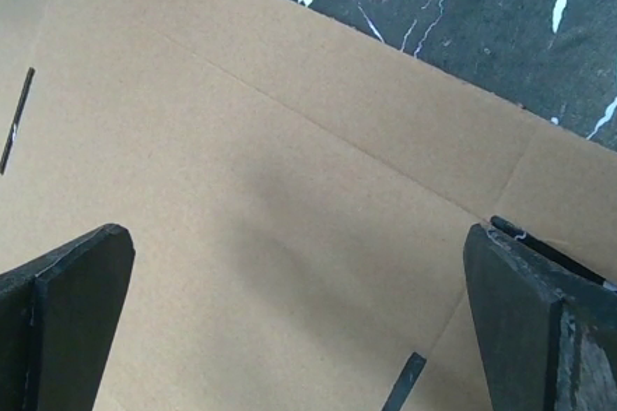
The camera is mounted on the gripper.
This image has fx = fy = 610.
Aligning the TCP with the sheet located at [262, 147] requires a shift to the left.
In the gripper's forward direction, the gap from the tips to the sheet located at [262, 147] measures 1.7 inches.
